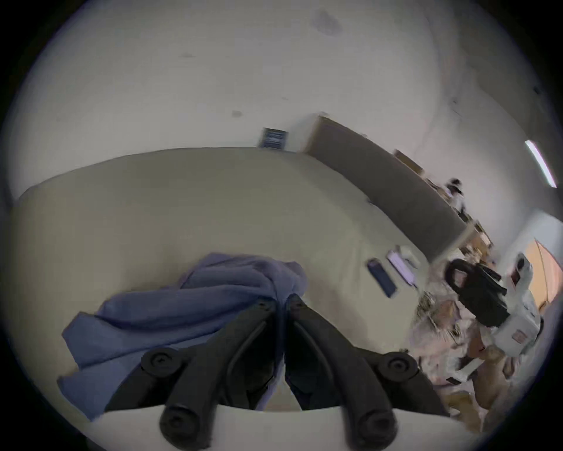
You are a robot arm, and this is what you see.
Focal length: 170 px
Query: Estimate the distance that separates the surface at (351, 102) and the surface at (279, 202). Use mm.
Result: About 1271 mm.
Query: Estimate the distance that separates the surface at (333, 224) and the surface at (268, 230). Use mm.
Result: About 255 mm.
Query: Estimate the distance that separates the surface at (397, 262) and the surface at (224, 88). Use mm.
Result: About 1128 mm.
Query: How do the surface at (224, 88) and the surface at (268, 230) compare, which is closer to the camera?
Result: The surface at (268, 230) is nearer the lens.
